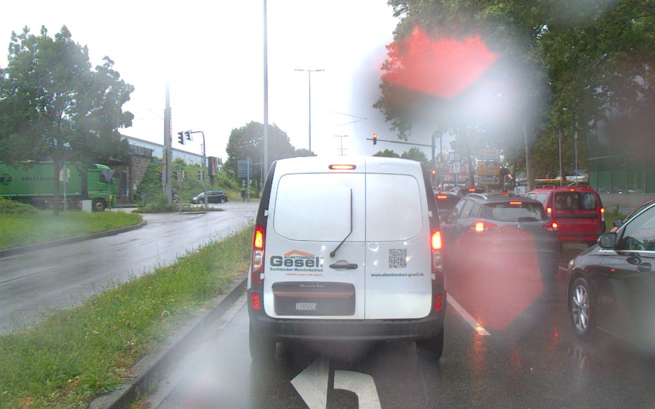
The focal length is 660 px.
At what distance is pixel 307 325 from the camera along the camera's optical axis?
547 cm

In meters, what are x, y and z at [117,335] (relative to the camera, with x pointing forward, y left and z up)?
(6.10, 1.90, -1.12)

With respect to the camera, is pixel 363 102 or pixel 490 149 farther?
pixel 490 149

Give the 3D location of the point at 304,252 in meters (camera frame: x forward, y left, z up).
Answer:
(5.51, 0.19, -0.38)

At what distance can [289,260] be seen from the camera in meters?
5.53

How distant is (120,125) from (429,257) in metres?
28.8

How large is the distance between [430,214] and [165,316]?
3205mm

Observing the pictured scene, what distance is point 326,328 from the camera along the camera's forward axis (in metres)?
5.42

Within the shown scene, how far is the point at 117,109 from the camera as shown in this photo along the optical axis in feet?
109

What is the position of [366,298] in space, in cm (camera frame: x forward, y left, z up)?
(545, -32, -74)

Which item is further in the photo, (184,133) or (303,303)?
(184,133)

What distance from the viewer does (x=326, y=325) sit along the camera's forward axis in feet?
17.8

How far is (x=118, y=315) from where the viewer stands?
6.88m

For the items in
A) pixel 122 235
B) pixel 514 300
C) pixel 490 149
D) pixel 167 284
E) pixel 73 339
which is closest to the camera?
pixel 73 339

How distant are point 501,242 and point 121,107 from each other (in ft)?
85.2

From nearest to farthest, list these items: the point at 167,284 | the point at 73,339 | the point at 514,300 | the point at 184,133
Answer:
the point at 73,339
the point at 167,284
the point at 514,300
the point at 184,133

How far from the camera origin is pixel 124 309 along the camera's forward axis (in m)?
7.20

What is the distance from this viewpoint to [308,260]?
550 cm

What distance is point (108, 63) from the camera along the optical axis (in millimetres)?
31865

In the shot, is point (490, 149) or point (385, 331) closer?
point (385, 331)

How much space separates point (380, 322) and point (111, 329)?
2459 millimetres

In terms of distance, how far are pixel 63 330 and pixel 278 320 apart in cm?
234

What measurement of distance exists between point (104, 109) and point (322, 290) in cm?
3335
